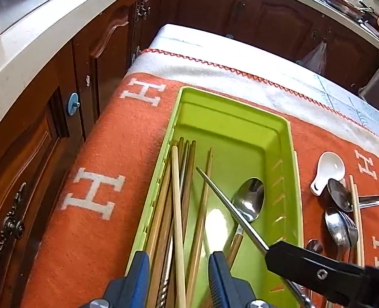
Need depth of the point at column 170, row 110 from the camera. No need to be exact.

28 cm

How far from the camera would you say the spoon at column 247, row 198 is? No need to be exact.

21 cm

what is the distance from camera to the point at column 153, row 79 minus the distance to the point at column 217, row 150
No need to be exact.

6 cm

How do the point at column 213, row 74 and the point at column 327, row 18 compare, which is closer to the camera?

the point at column 213, row 74

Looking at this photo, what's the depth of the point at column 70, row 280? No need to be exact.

15 cm

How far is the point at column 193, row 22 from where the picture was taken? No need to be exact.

101 cm

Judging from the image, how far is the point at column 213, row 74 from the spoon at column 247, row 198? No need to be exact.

21 cm

